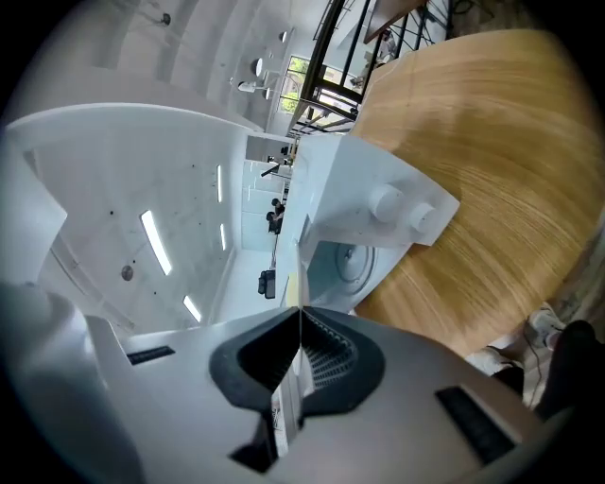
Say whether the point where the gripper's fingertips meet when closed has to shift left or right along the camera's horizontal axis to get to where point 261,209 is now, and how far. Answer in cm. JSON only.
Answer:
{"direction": "left", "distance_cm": 167.9}

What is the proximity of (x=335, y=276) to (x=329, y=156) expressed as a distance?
0.441 m

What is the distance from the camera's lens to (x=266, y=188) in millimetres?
5095

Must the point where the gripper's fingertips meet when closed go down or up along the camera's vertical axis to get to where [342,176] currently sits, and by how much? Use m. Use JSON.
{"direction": "up", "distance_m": 0.112}

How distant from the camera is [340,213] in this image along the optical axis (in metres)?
0.152

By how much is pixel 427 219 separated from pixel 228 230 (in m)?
6.639

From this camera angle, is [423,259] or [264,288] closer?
[423,259]

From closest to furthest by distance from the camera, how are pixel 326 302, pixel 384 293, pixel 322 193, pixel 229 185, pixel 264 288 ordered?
pixel 322 193 → pixel 384 293 → pixel 326 302 → pixel 264 288 → pixel 229 185

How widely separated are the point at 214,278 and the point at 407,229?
20.423 feet

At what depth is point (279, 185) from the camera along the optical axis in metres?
5.070

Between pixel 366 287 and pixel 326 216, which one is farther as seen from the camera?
pixel 366 287

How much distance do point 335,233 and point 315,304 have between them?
31.8 centimetres

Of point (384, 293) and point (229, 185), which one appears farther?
point (229, 185)

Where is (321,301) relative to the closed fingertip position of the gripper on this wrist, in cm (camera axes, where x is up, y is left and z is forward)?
(-15.1, -6.8, 34.2)

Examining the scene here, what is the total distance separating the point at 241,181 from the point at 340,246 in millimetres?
5333

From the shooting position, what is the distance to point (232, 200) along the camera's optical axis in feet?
16.937

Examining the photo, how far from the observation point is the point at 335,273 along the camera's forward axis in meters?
0.504

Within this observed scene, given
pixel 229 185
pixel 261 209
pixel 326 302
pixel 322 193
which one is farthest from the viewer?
pixel 261 209

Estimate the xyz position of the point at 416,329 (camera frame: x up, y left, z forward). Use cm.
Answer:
(-18.8, -23.6, 22.2)

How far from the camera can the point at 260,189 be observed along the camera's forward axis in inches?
200.51

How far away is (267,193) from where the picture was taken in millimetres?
5201

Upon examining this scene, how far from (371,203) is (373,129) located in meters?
0.489

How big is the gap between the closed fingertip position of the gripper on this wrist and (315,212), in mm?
96

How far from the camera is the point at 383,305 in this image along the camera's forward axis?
32.6 cm

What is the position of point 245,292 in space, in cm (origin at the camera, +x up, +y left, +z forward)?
(-206.6, 226.2, 514.1)

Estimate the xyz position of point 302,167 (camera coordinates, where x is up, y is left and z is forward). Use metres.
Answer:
(0.130, 0.001, 0.242)

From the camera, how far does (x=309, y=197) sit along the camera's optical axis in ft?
0.585
